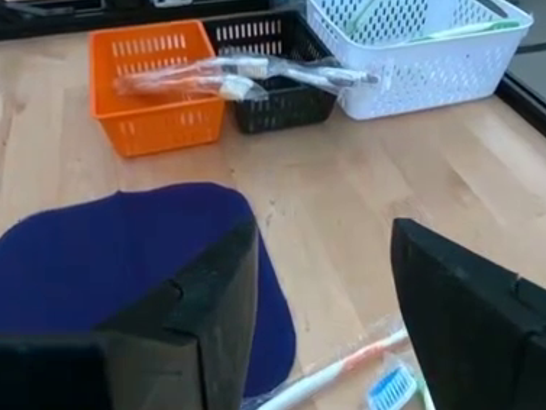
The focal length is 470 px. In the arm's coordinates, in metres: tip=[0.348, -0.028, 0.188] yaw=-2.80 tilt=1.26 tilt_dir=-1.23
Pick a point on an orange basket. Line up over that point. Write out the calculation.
Orange basket: pixel (157, 128)
Spot straight below the gripper: below the picture
Offset right in the picture: about -0.113 m
Offset up in the picture: about 0.247 m
Picture right, in the arm's axes = (cos(yaw), sin(yaw)) = (cos(-2.80), sin(-2.80)) = (-0.942, -0.335)
Picture up, in the arm's axes = (-sin(yaw), cos(yaw)) = (0.335, -0.942)
Move = offset right * picture right + offset up * picture up = -0.113 * (-0.942, -0.335) + 0.247 * (0.335, -0.942) = (0.189, -0.195) m
New position = tip + move = (0.348, -0.028) + (0.189, -0.195) = (0.537, -0.223) m
Length of the move = sqrt(0.189^2 + (-0.195)^2) = 0.272 m
Lined up before moving (within 0.02 m)? 0.272 >= 0.02, so no
